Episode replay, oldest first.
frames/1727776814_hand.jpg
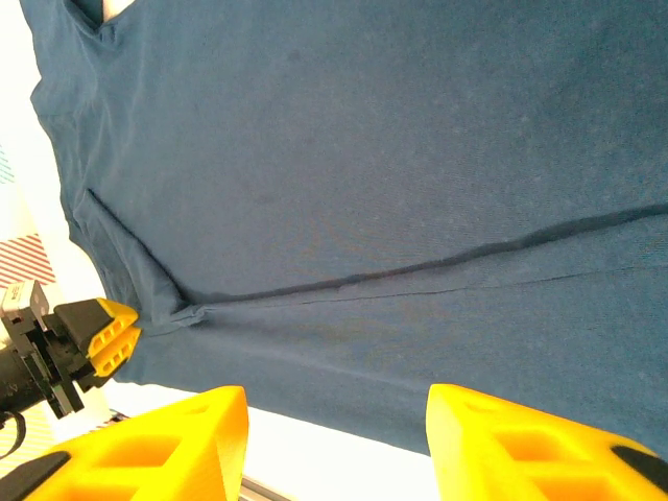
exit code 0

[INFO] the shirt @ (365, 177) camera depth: 20.8 cm
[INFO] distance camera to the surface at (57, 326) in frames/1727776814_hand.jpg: 36.0 cm
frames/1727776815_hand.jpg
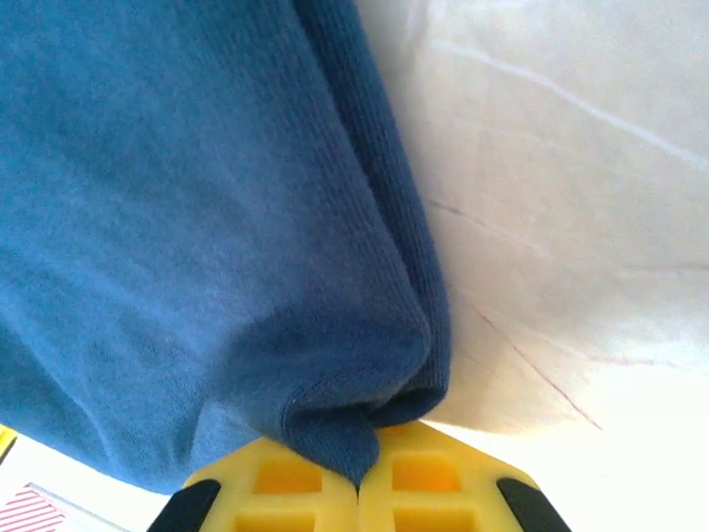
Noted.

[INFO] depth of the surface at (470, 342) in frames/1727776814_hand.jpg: 19.9 cm
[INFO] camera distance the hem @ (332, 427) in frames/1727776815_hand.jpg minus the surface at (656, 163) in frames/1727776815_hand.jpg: 2.2 cm
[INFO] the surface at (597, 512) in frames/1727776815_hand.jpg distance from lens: 8.8 cm
